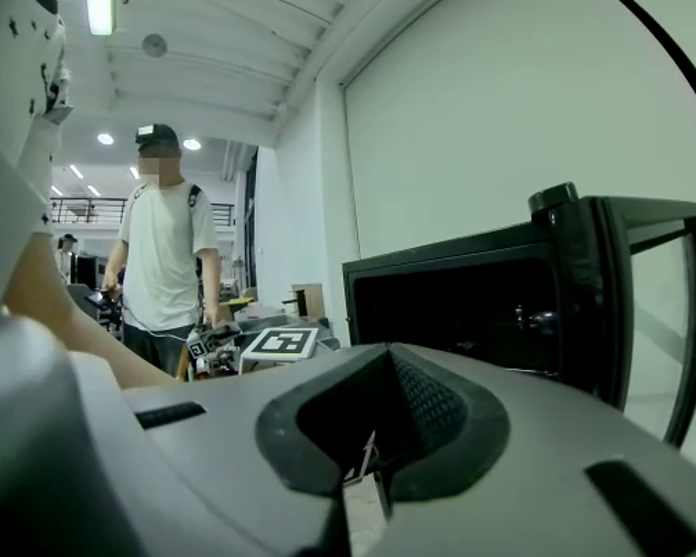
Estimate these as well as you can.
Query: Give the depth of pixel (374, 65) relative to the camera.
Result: Close to 1.054 m.
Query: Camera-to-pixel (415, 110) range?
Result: Roughly 0.844 m from the viewpoint.
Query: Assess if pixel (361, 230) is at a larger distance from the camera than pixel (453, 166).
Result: yes
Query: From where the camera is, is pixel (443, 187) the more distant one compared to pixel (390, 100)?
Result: no
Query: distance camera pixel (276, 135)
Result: The depth is 2.232 m.
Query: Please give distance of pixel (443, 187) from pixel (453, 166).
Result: approx 0.102 m
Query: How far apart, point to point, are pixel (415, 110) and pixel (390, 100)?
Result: ~0.259 m
